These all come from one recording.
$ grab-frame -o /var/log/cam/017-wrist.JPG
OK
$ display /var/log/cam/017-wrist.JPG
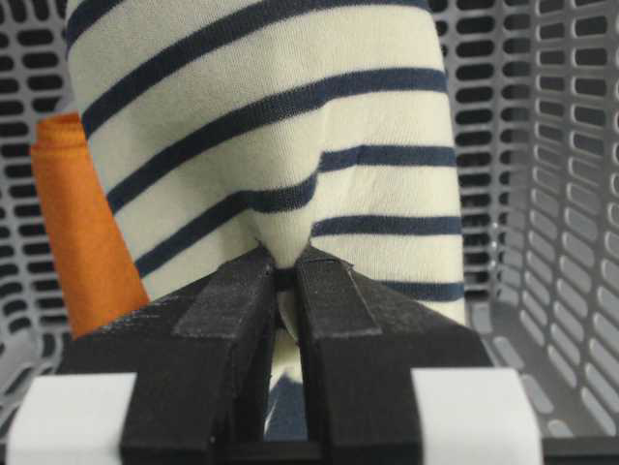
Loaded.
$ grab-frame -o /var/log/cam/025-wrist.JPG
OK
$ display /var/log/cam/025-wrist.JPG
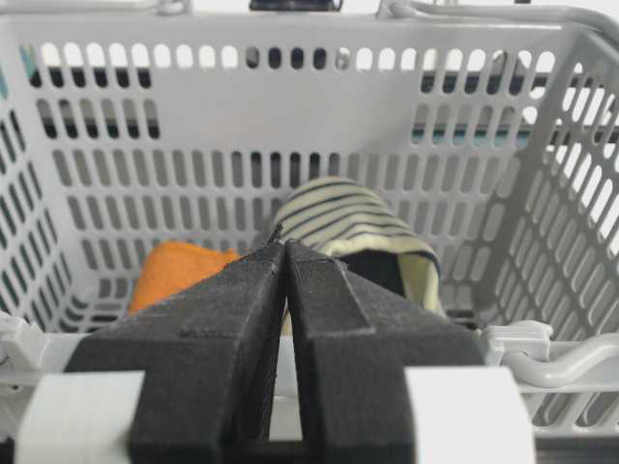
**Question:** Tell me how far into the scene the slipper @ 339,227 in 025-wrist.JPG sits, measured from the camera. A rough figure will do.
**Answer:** Roughly 425 millimeters.

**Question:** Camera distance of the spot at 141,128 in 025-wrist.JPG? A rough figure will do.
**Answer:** That's 475 millimeters.

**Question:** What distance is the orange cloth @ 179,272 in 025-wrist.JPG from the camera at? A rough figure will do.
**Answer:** That's 424 millimeters.

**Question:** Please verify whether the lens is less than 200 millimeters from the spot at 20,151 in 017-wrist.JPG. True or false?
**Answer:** false

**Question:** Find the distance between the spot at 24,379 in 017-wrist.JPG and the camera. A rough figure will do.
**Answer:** That's 402 millimeters.

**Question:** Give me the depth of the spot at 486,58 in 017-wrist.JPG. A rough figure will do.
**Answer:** The camera is 362 millimeters from the spot at 486,58 in 017-wrist.JPG.

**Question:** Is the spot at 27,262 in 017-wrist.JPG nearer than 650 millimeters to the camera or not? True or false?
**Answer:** true

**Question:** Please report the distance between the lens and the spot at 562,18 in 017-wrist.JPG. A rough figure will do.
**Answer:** Roughly 311 millimeters from the viewpoint.

